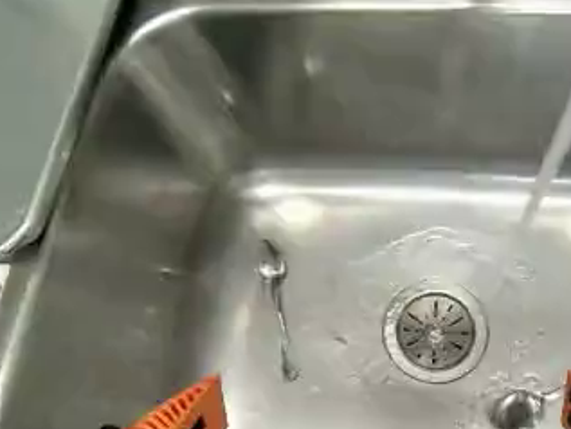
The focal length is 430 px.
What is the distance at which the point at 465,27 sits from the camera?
0.306 meters

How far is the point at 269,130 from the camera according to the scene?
442 mm

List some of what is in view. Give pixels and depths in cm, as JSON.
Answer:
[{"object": "spoon", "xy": [280, 309], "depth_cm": 45.8}, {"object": "drain", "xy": [436, 332], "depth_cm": 40.8}, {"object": "round-headed utensil", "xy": [517, 410], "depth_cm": 34.8}]

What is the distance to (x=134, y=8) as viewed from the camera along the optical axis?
0.381 meters

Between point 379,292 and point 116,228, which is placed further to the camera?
point 379,292

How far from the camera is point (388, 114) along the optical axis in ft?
1.275

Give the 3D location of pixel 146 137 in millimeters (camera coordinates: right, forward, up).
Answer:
(-100, 370, 55)

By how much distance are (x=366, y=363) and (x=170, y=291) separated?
199 millimetres

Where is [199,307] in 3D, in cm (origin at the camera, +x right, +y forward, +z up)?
(-8.4, 44.6, -9.4)

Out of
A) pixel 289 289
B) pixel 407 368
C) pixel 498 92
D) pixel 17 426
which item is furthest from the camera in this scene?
pixel 289 289

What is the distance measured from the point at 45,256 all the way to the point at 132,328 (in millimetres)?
92

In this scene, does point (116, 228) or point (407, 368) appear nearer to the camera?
point (116, 228)

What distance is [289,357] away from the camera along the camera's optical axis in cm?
43.7

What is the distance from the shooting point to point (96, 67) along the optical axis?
1.131 ft

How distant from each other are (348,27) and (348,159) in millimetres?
139

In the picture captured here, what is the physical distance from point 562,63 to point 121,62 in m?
0.318

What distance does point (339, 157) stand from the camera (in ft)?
1.475

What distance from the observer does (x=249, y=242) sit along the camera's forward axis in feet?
1.591
